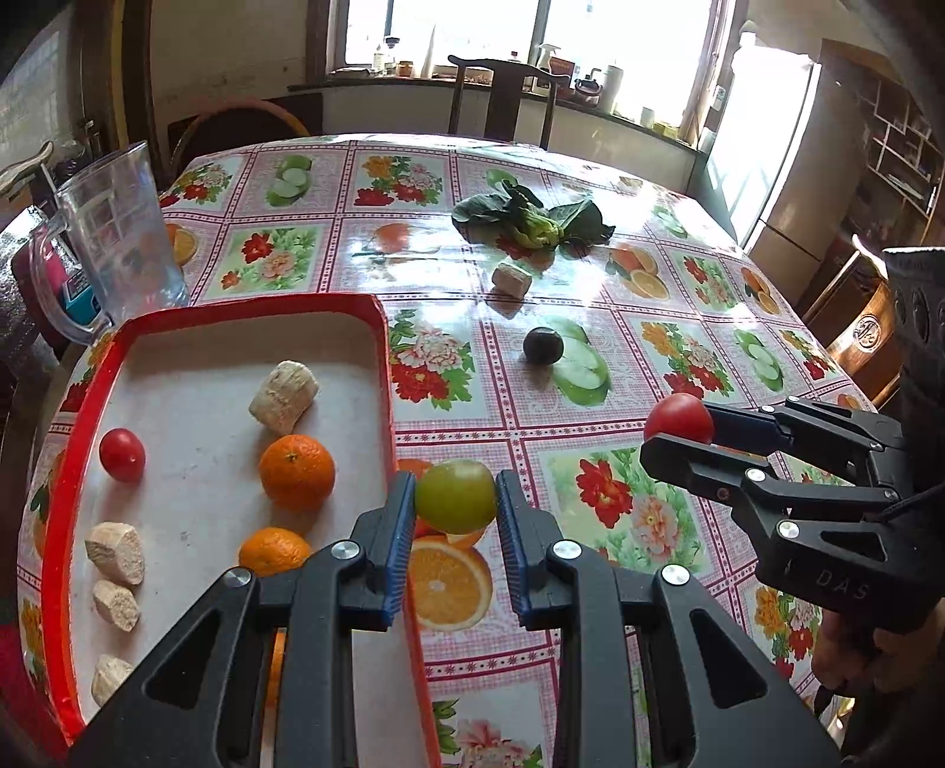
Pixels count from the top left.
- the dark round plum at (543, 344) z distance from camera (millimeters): 232
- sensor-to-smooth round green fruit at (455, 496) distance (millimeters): 108
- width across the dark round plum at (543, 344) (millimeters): 29
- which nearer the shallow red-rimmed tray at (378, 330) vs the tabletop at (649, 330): shallow red-rimmed tray
